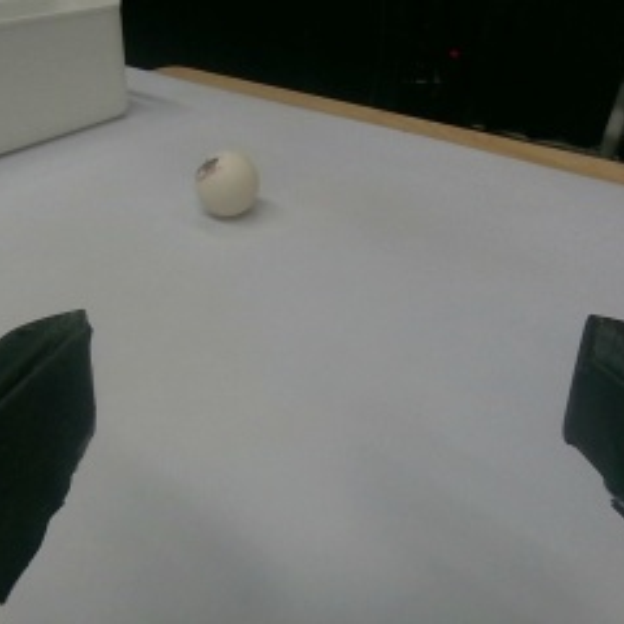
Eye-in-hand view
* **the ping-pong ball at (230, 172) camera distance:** 336 mm
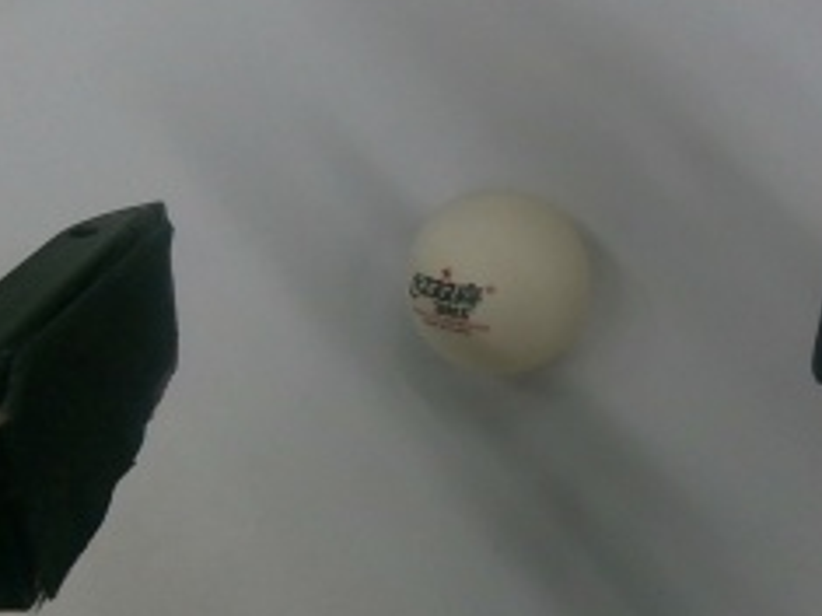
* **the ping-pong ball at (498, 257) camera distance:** 150 mm
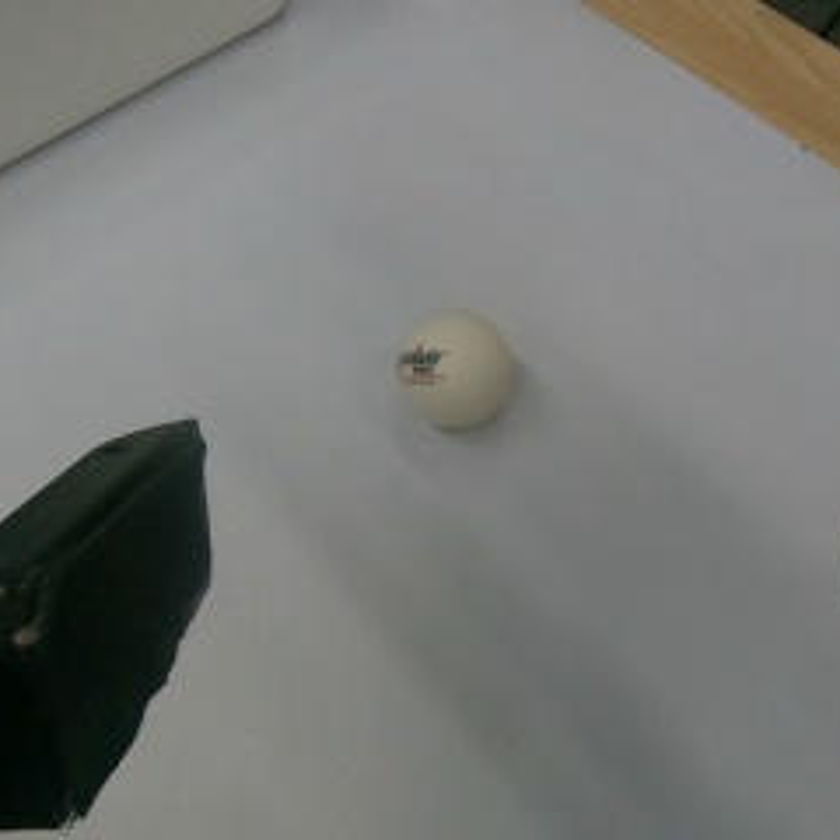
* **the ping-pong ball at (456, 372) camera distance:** 242 mm
